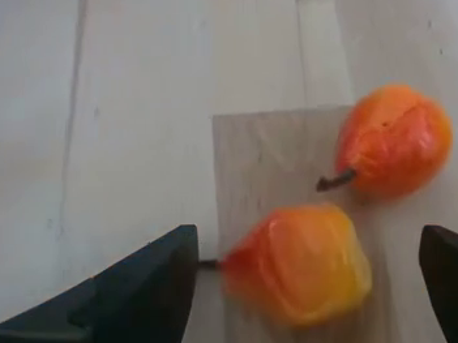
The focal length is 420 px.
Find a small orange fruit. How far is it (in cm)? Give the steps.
Location: (396, 133)
Endpoints: (371, 197), (415, 92)
Size in pixels = √((415 - 371)² + (197 - 92)²) = 114 px
Real size ≈ 3.1 cm
Distance from the camera = focal length · real size / size in pixels = 420 · 3.1 / 114 = 11.4 cm
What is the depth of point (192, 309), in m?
0.11
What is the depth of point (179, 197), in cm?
12.1
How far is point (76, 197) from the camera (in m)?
0.12
